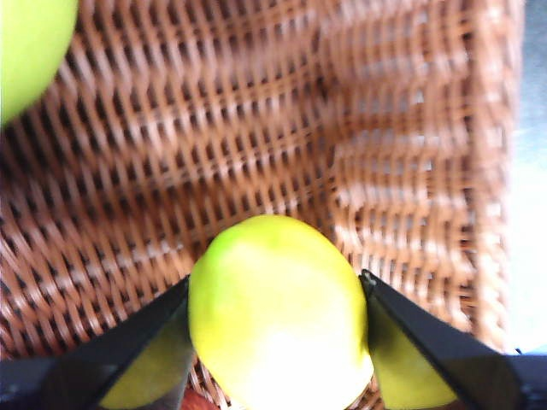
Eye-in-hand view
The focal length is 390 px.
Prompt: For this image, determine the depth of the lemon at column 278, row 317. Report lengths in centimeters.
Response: Its depth is about 10.4 centimeters.

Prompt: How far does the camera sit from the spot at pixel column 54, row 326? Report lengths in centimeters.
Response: Somewhere near 13.8 centimeters.

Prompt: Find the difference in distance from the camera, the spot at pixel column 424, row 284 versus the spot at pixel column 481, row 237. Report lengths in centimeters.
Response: The spot at pixel column 424, row 284 is farther by 2.1 centimeters.

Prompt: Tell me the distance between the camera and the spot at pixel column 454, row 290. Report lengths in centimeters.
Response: The camera is 13.8 centimeters from the spot at pixel column 454, row 290.

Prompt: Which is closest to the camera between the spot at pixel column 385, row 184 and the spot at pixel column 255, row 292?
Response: The spot at pixel column 255, row 292.

